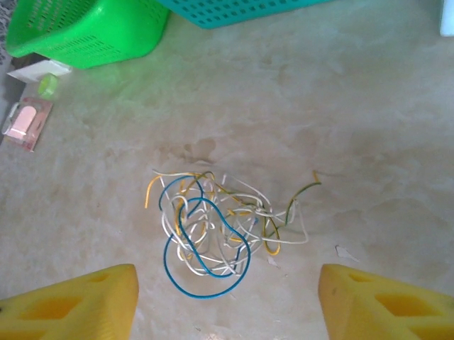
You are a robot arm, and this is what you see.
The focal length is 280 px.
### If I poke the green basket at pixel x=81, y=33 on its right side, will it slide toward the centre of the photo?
no

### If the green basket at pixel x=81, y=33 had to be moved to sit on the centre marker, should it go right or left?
right

